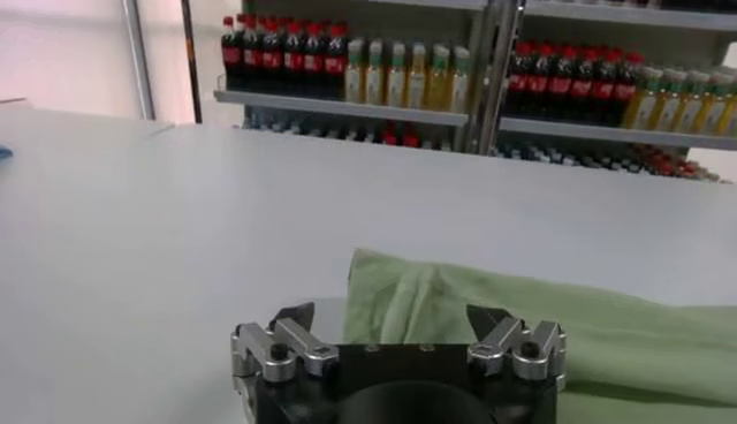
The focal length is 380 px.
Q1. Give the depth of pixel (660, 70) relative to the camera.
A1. 49.0 inches

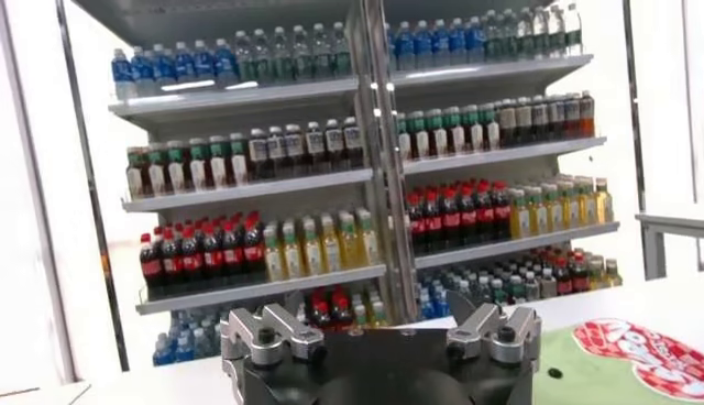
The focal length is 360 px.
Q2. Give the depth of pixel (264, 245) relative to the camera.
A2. 52.1 inches

